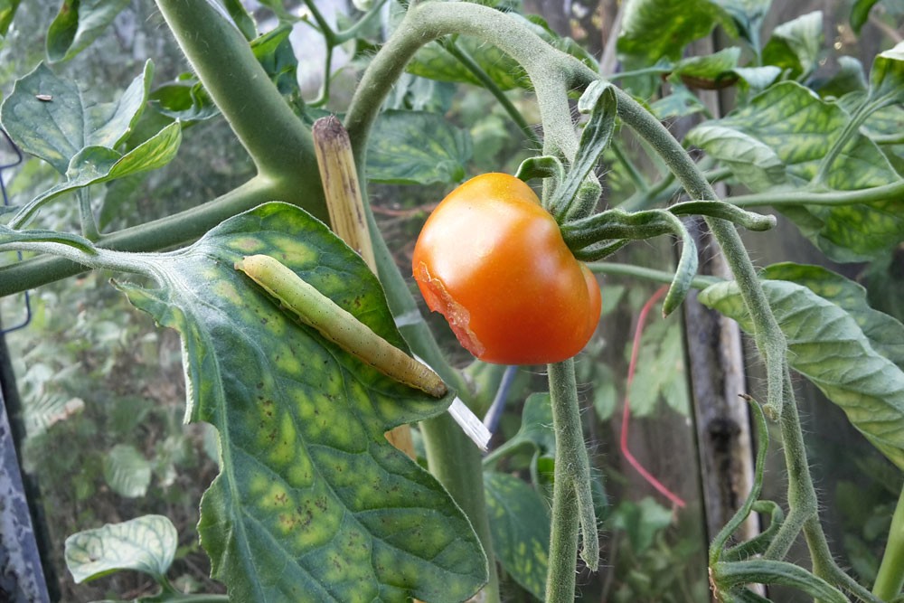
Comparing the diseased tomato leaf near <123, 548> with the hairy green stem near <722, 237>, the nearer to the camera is the hairy green stem.
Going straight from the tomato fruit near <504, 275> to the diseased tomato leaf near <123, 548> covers 16 centimetres.
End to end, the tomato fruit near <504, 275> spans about 3 centimetres.
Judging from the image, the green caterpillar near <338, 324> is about 4 centimetres long.
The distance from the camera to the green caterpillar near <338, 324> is 18 centimetres.
